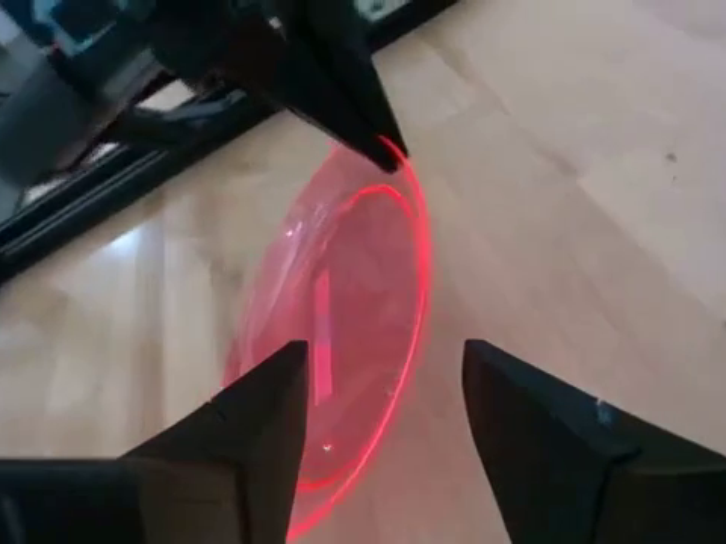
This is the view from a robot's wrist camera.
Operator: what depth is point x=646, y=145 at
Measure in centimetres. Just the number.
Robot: 22.3
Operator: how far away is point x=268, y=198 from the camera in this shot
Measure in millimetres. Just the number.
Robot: 317
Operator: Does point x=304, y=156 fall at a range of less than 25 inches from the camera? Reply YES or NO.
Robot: YES.
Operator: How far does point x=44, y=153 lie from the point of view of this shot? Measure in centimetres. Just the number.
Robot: 12.7
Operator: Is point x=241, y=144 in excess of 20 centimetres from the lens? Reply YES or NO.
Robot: YES.
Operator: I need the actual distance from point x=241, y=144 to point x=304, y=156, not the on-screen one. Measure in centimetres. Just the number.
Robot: 7.4
